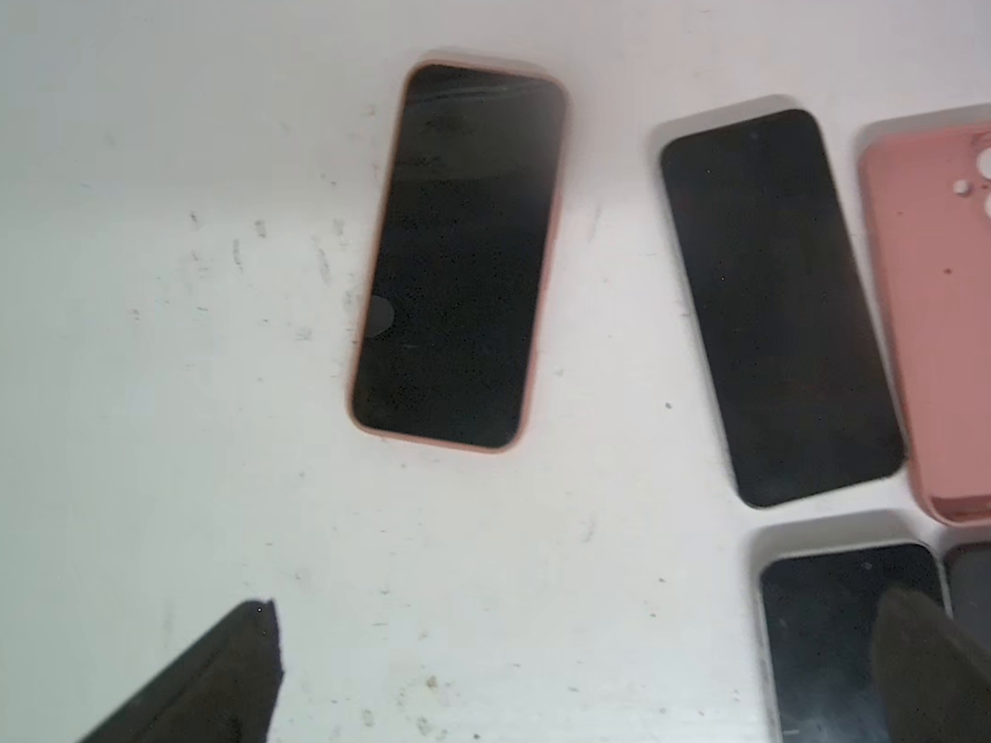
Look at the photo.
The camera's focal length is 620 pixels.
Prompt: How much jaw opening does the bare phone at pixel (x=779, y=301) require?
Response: I'd put it at 6.9 centimeters.

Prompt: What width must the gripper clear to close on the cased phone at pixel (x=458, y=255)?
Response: It's about 7.0 centimeters across.

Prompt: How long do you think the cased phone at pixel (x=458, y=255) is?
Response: I make the cased phone at pixel (x=458, y=255) about 14.9 centimeters.

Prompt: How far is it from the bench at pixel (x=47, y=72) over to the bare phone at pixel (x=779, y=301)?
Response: Close to 34.1 centimeters.

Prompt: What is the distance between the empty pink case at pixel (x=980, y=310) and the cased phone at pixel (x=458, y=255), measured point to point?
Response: roughly 21.9 centimeters

